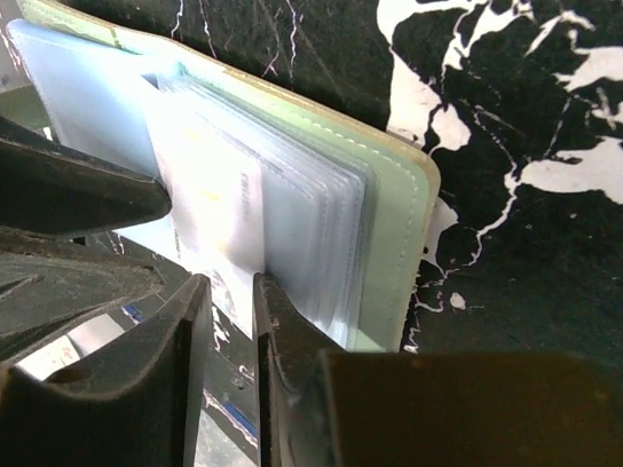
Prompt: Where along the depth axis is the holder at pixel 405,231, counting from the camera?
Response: 0.107 m

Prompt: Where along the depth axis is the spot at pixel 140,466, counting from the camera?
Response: 0.060 m

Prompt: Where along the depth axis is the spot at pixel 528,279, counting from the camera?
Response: 0.102 m

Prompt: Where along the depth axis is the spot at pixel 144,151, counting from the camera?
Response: 0.163 m

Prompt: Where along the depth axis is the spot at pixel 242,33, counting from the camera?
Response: 0.113 m

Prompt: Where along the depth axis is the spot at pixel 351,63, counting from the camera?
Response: 0.099 m

